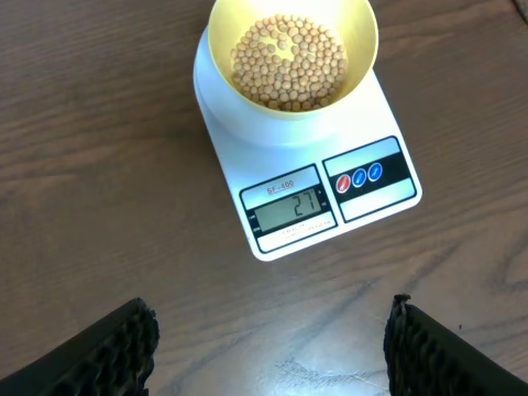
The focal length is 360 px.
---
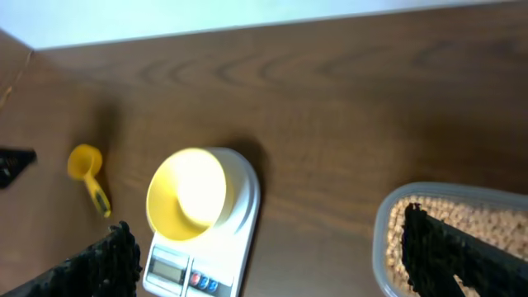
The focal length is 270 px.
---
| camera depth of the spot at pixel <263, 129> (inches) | 16.9 |
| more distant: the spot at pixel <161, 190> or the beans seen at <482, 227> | spot at pixel <161, 190> |
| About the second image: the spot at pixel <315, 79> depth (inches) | 16.8 |
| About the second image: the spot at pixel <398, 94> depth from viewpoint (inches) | 14.6 |
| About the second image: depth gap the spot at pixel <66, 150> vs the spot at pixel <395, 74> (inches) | 8.3 |
